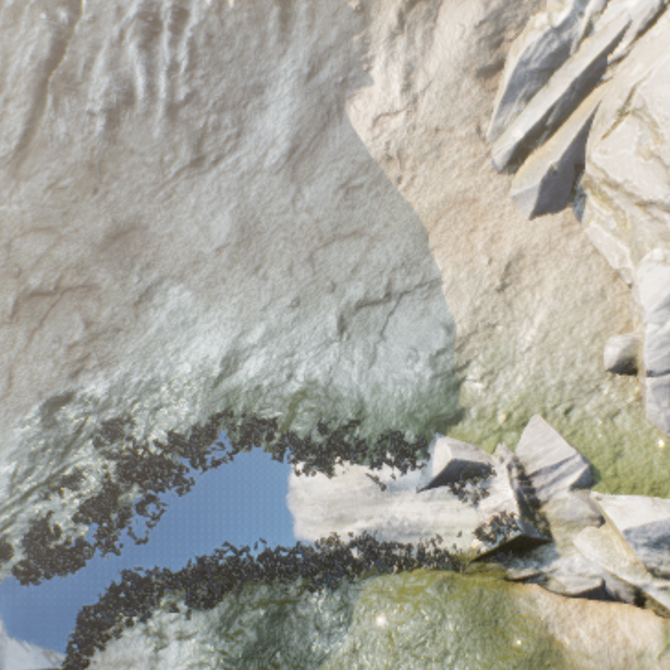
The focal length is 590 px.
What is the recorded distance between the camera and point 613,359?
13.2 meters

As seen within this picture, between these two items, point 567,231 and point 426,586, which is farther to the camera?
point 567,231

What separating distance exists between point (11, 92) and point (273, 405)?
21884 mm

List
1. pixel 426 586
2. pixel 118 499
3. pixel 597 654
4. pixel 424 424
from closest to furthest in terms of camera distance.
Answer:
1. pixel 597 654
2. pixel 426 586
3. pixel 424 424
4. pixel 118 499

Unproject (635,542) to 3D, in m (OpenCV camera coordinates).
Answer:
(5.31, 3.66, 9.96)

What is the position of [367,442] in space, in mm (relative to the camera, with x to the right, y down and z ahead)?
(852, 2754, 14762)

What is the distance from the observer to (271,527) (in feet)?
46.2

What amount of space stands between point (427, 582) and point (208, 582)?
16.3ft

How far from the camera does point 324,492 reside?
46.7ft

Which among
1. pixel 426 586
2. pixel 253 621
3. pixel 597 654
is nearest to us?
pixel 597 654

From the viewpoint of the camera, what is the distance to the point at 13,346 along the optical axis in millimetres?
21493

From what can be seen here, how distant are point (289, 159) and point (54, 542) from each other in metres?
15.1

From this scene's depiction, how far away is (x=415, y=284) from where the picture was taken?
57.6ft

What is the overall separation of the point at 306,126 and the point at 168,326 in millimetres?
9380

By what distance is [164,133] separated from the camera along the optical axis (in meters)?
25.1

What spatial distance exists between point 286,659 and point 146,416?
932 centimetres

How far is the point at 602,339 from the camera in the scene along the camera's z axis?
45.4 ft

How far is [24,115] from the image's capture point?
27651 millimetres

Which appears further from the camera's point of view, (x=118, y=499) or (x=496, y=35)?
(x=496, y=35)

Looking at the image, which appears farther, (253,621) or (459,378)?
(459,378)

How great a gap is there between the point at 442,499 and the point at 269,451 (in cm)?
508

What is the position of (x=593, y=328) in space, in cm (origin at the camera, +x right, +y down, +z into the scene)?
(636, -13, 1413)

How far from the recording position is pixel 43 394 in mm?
19915
